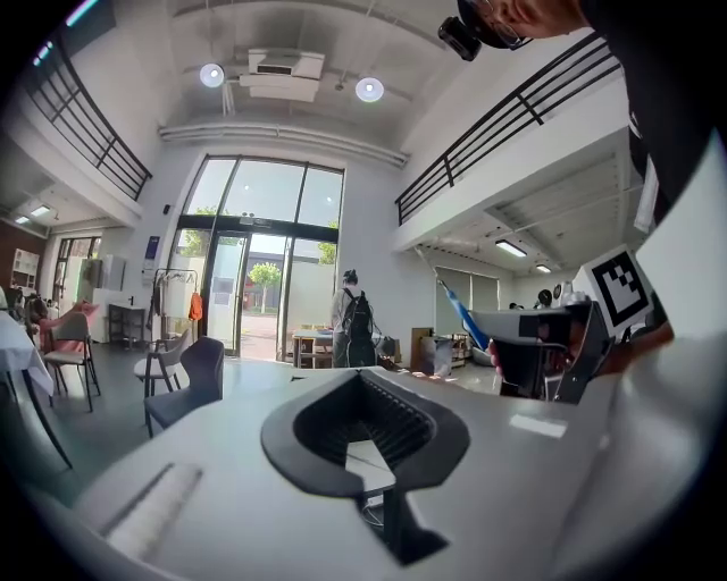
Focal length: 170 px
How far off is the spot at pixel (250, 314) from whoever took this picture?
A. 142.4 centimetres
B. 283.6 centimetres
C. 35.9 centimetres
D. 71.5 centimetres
B. 283.6 centimetres

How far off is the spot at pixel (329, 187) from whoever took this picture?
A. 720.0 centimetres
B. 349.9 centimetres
B. 349.9 centimetres

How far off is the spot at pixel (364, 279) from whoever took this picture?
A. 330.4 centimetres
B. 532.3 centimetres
A. 330.4 centimetres

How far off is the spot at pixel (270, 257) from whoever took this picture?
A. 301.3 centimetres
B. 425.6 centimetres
A. 301.3 centimetres

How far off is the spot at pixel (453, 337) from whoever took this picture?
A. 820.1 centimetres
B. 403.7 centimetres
B. 403.7 centimetres

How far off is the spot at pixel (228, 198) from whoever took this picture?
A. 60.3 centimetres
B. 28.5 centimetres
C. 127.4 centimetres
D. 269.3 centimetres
D. 269.3 centimetres

